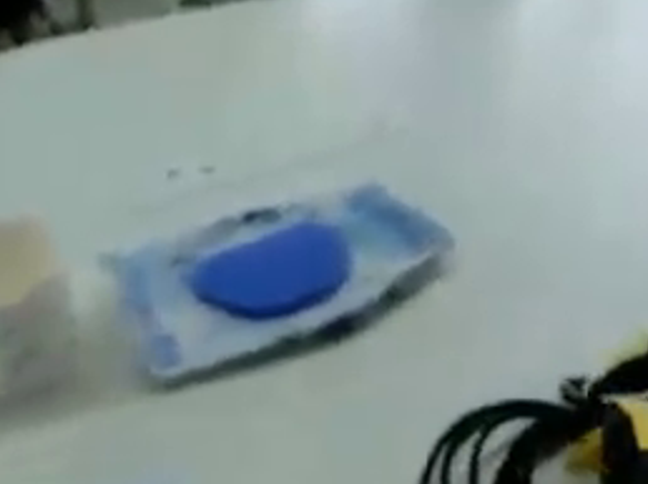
1. If the blue disc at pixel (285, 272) rolls and bumps the paper cup, does the paper cup get pushed left or right as the camera sees it?
Left
2. Want the paper cup farther from the image centre? Push it from which side, right or left?
Right
